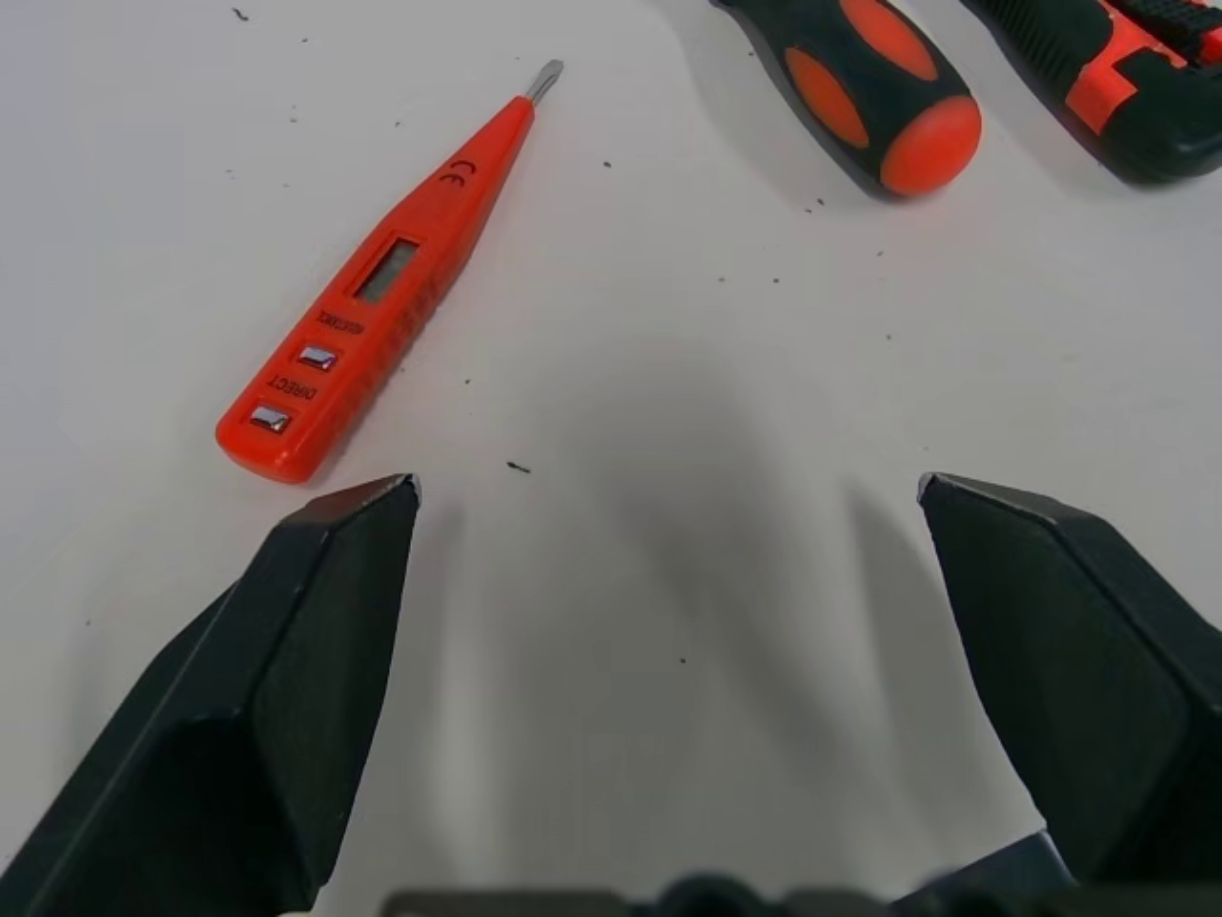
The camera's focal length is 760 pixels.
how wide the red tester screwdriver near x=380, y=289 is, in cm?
1.8
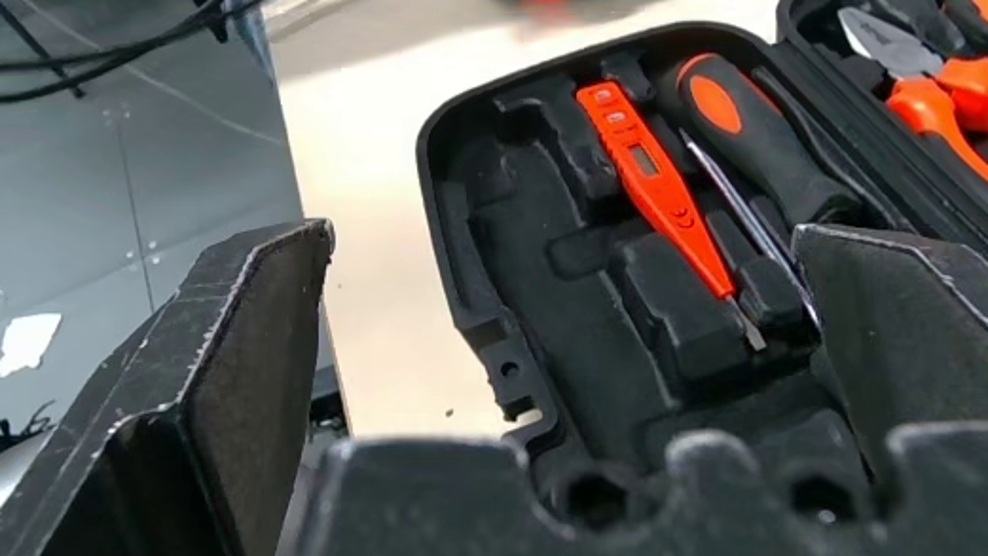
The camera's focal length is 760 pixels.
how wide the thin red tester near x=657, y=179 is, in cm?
1.9
